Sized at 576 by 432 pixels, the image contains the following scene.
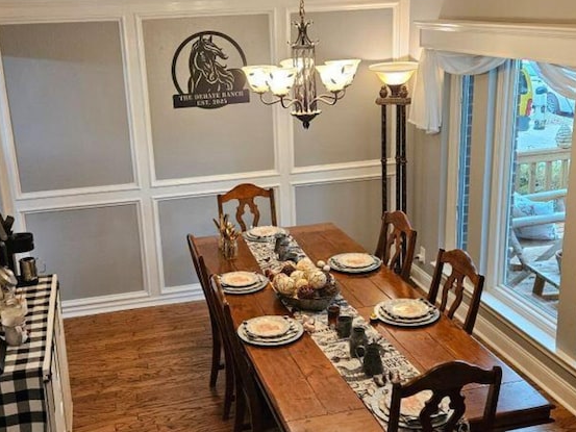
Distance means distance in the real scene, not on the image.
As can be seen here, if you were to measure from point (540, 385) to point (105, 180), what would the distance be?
3.25 meters

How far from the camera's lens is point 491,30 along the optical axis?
3942 millimetres

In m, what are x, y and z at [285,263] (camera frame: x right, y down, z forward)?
(-0.01, 0.26, 3.75)

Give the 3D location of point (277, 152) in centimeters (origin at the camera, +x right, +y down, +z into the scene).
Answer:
(-8, -49, 535)

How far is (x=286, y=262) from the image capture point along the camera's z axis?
3.81 m

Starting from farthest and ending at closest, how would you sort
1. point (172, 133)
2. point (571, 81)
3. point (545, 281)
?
point (172, 133) → point (545, 281) → point (571, 81)

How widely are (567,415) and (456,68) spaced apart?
7.28ft

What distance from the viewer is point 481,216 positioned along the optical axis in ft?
15.2

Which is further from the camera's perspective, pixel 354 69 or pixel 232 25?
pixel 232 25

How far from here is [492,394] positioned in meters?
2.37

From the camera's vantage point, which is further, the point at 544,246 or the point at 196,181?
the point at 196,181

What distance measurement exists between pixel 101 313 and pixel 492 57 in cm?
336

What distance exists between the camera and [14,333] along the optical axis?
118 inches

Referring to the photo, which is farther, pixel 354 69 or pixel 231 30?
pixel 231 30

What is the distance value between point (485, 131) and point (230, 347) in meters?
2.27

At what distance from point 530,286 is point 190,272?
2.53 m

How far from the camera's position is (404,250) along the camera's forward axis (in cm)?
531

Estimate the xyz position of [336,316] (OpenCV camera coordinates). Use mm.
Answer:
(229, 473, 3236)

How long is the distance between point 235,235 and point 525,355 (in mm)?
1901

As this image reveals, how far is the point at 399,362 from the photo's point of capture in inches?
113

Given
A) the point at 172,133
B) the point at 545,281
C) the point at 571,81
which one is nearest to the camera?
the point at 571,81

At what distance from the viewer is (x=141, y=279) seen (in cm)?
534

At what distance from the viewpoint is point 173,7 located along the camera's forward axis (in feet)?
15.8
